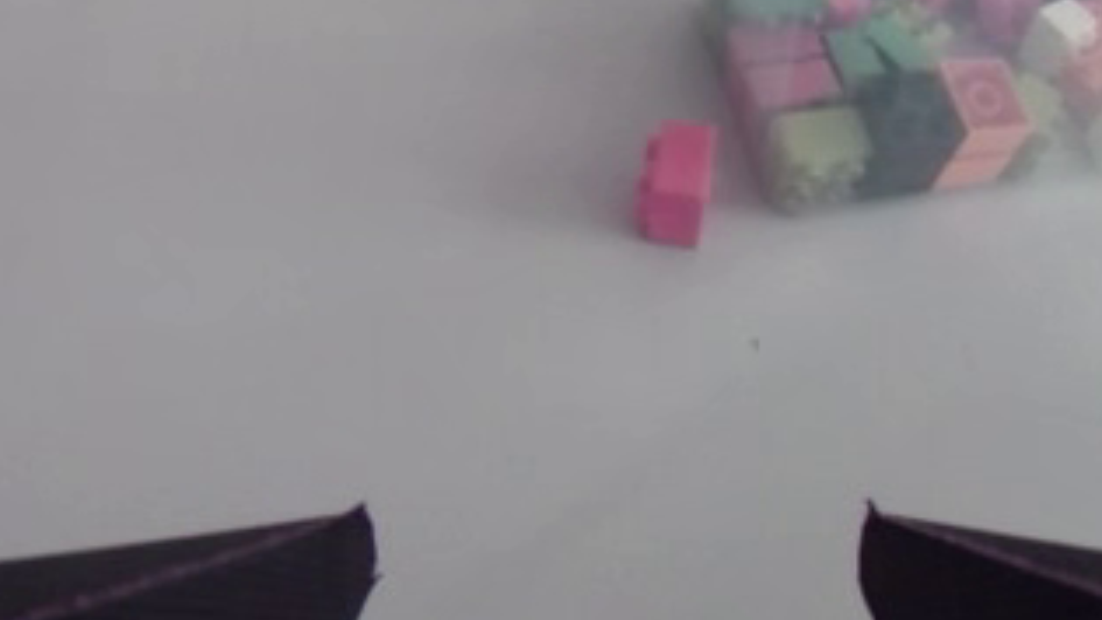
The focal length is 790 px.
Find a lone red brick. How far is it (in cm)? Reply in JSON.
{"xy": [673, 183], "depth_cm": 26.1}
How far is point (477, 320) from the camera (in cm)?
27.1
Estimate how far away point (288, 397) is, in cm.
25.7
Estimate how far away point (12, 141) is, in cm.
31.5
